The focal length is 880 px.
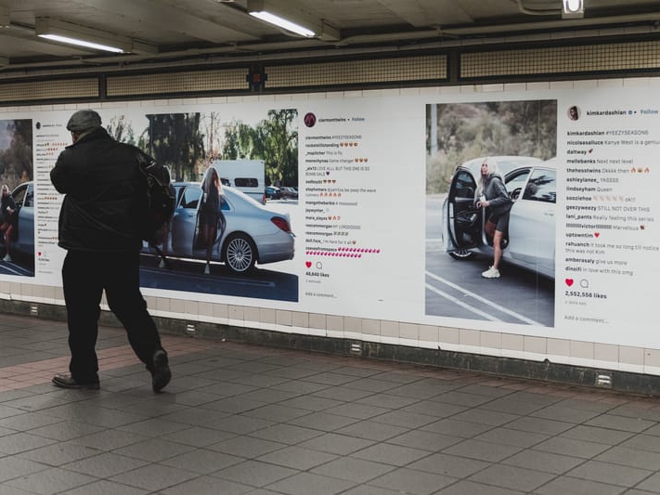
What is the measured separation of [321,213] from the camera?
8.12m

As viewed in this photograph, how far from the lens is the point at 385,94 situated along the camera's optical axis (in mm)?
7675

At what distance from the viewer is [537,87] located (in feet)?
22.9

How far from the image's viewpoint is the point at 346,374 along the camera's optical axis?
7376 mm

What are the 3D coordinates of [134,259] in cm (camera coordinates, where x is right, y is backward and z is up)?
(-151, -679, -9)

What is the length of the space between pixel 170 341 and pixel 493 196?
11.9 ft

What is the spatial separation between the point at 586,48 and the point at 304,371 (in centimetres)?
343

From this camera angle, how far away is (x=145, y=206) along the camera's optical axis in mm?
6722

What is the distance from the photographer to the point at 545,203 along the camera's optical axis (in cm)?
700

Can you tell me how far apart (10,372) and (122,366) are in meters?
0.91

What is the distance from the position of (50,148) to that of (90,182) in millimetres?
3627

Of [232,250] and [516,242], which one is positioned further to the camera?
[232,250]

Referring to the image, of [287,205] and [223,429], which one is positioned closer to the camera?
[223,429]

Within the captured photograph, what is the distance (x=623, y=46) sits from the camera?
6.60 m

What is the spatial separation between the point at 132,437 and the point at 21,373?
226cm

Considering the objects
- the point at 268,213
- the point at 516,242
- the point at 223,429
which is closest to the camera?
the point at 223,429

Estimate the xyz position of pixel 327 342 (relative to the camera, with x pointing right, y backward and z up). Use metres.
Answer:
(-0.03, -8.19, -0.88)

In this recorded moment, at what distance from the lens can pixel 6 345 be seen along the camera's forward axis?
28.1 ft

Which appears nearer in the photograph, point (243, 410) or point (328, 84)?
point (243, 410)

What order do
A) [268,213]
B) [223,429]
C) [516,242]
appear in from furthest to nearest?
1. [268,213]
2. [516,242]
3. [223,429]

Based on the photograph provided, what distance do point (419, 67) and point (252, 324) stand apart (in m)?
2.97

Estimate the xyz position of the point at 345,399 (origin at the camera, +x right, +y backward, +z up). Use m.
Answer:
(0.12, -6.54, -1.13)

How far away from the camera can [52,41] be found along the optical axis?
26.0 ft
